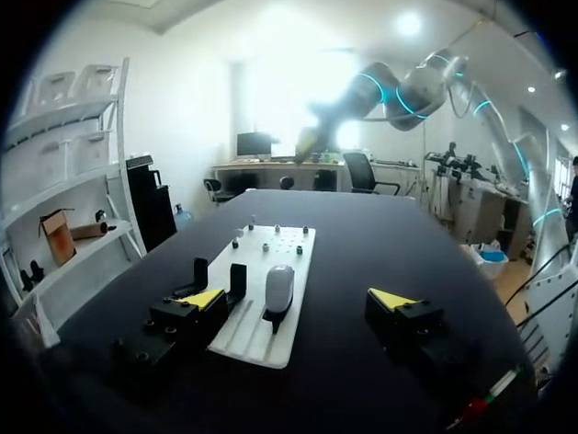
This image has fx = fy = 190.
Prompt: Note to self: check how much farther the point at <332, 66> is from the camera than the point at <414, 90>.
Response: About 1.85 meters

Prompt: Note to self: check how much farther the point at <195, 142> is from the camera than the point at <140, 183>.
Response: About 0.84 meters

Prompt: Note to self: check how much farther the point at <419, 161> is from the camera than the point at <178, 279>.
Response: About 1.94 meters

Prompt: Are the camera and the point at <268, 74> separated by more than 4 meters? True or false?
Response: False

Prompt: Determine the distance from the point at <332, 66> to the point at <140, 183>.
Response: About 2.76 meters

